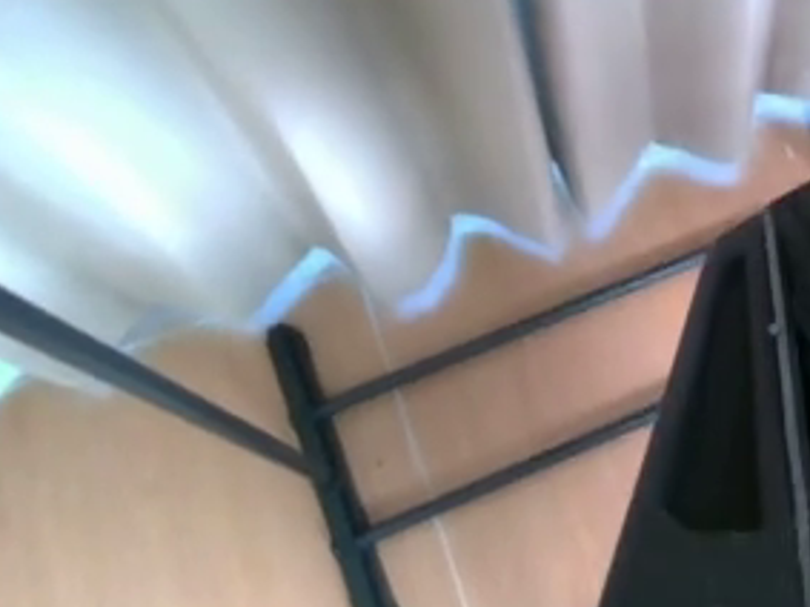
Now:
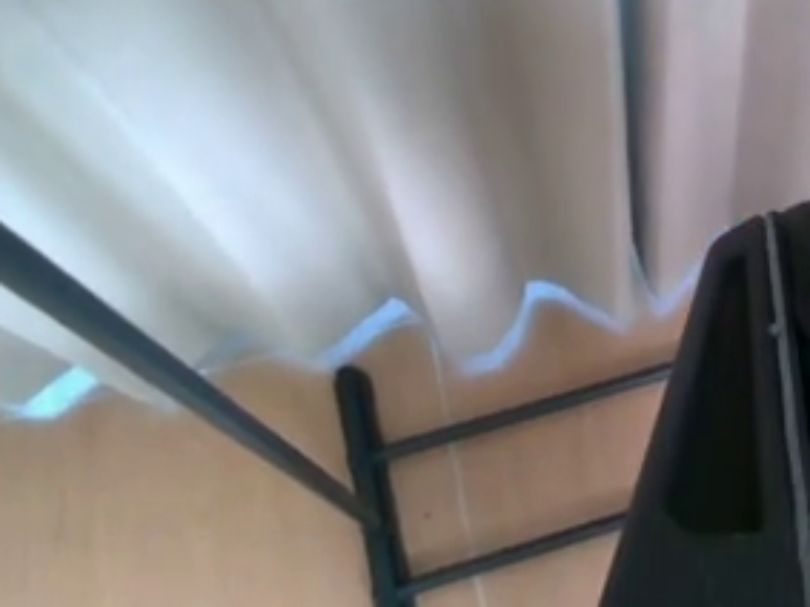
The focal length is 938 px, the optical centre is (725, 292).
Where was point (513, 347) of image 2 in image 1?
[446, 284]
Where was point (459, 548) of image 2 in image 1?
[415, 492]
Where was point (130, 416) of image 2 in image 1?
[58, 403]
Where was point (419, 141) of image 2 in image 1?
[309, 81]
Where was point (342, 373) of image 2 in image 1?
[273, 333]
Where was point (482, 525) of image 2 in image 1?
[435, 468]
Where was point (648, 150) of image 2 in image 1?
[552, 69]
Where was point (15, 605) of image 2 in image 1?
out of view
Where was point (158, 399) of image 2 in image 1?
[86, 379]
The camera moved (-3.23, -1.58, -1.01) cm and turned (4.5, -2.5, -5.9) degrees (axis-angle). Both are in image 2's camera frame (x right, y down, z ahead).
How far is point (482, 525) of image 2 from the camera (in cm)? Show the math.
Same point in image 1: (435, 468)
Lens distortion: small
Corrected for the turn = (435, 468) rotated by (-4.5, 2.5, 5.9) degrees = (454, 514)
Parallax in x = 454 - 482 = -28 px
Pixels from centre = 454 - 725 = -271 px
Depth = (focal length * move right - pixels from centre * move ahead) / parallax = (938 * (-3.23) - (-271) * (-1.01)) / (-28) = (-3029.74 - 273.71) / (-28) = -3303.45 / (-28) = 118.0 cm
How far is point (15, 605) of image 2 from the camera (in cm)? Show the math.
Same point in image 1: out of view, so can't triangulate
Depth: about 112.7 cm
